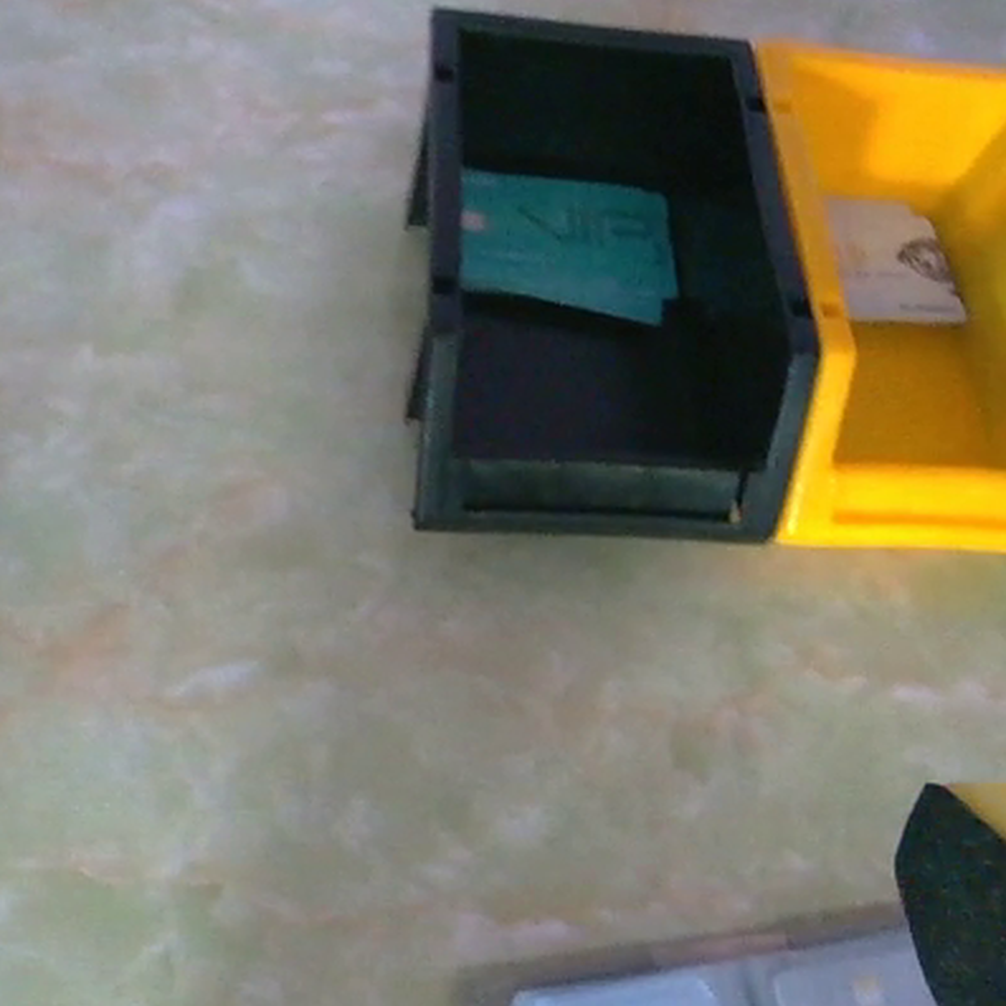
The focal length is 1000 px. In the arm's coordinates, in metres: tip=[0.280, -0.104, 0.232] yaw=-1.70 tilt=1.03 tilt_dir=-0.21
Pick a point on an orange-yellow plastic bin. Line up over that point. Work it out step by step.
Orange-yellow plastic bin: pixel (1002, 432)
Spot straight below the gripper: (326, 936)
Gap right in the image: about 0.248 m
Gap up in the image: about 0.179 m
Image right, in the arm's axes = (cos(yaw), sin(yaw)) = (cos(-1.70), sin(-1.70)) = (-0.129, -0.992)
Image up, in the arm's axes = (-sin(yaw), cos(yaw)) = (0.992, -0.129)
Move = gap right * image right + gap up * image up = 0.248 * (-0.129, -0.992) + 0.179 * (0.992, -0.129) = (0.146, -0.269) m
Target = tip + move = (0.280, -0.104) + (0.146, -0.269) = (0.426, -0.373) m
Distance to move = sqrt(0.146^2 + (-0.269)^2) = 0.306 m
Lined up before the move (within 0.02 m)? 0.306 >= 0.02, so no
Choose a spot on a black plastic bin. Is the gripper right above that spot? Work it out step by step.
Black plastic bin: pixel (568, 421)
Spot straight below the gripper: (326, 936)
Gap right in the image: about 0.078 m
Gap up in the image: about 0.173 m
Image right, in the arm's axes = (cos(yaw), sin(yaw)) = (cos(-1.70), sin(-1.70)) = (-0.129, -0.992)
Image up, in the arm's axes = (-sin(yaw), cos(yaw)) = (0.992, -0.129)
Move = gap right * image right + gap up * image up = 0.078 * (-0.129, -0.992) + 0.173 * (0.992, -0.129) = (0.162, -0.100) m
Target = tip + move = (0.280, -0.104) + (0.162, -0.100) = (0.442, -0.204) m
Distance to move = sqrt(0.162^2 + (-0.100)^2) = 0.190 m
Lined up (within 0.02 m)? 0.190 >= 0.02, so no
